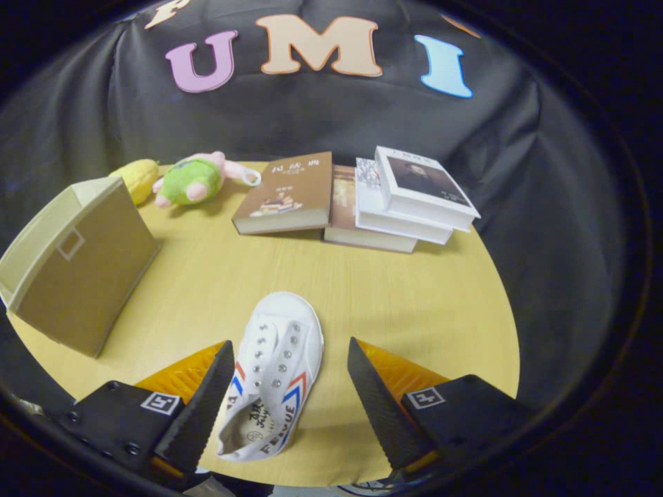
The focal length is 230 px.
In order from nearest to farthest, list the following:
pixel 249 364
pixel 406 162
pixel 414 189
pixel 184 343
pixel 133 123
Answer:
pixel 249 364 < pixel 184 343 < pixel 414 189 < pixel 406 162 < pixel 133 123

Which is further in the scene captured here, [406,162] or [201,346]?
[406,162]

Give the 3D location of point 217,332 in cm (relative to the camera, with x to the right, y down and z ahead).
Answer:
(-14.7, 12.9, 25.5)

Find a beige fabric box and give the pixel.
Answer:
(74, 266)

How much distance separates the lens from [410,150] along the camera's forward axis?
65.5 cm

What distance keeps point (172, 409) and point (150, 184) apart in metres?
0.61

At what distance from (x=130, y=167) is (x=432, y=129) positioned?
35.58 inches

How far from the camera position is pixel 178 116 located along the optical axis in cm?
57.0

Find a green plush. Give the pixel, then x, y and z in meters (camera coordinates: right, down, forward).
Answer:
[193, 180], at (-0.260, -0.156, 0.366)

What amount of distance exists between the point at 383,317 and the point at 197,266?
11.92 inches

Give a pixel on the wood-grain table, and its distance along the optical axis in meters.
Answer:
[413, 304], 0.321 meters

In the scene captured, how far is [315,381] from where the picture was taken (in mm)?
224

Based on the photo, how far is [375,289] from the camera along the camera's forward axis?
13.14 inches

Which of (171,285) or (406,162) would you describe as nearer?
(171,285)

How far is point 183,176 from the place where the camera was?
36.3 cm

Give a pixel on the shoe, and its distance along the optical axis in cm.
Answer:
(273,378), 18.1 cm

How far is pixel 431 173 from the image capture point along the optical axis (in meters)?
0.43

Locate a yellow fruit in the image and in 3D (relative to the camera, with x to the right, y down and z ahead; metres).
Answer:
(137, 178), at (-0.475, -0.217, 0.396)

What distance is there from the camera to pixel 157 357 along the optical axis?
0.670 feet

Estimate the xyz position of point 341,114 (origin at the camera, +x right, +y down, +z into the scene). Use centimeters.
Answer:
(5.3, -48.1, 60.4)

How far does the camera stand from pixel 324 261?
362 mm
